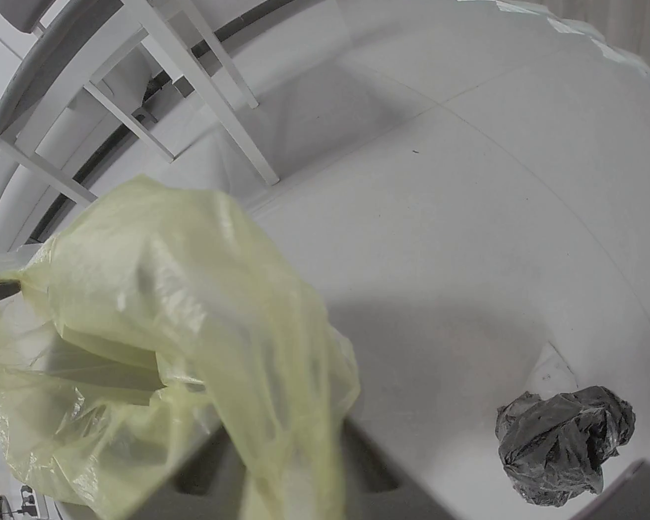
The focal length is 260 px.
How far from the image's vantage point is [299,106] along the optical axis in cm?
60.0

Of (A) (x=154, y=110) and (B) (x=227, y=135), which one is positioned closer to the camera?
(B) (x=227, y=135)

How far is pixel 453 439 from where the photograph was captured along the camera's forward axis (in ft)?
0.781

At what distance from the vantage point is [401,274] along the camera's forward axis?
34.1 cm

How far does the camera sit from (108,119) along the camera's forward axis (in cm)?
86.3

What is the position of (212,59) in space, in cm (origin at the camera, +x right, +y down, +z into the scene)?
(-63.6, -123.1, 122.1)

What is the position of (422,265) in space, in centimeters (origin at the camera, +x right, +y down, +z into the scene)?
(13.0, 0.7, 33.7)

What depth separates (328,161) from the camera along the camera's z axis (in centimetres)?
47.7

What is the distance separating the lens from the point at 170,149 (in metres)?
0.787

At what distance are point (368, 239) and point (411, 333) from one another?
145 millimetres

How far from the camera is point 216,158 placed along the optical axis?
0.630m

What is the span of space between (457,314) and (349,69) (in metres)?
0.668

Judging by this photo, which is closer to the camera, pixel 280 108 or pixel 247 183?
pixel 247 183

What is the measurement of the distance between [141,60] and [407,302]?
1.900 metres

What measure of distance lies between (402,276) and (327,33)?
3.332 ft

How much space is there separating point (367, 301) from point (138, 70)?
172.0cm

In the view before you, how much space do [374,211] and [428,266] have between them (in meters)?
0.120

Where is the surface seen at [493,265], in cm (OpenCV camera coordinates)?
(21.7, 0.6, 30.6)

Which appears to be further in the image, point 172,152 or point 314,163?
point 172,152

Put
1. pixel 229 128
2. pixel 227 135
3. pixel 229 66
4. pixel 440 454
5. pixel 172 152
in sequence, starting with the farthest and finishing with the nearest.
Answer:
pixel 172 152 > pixel 227 135 > pixel 229 66 > pixel 229 128 > pixel 440 454

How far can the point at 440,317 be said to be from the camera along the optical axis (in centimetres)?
30.2

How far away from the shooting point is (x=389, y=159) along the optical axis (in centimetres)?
43.2

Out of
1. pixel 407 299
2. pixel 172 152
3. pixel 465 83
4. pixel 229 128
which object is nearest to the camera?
pixel 407 299
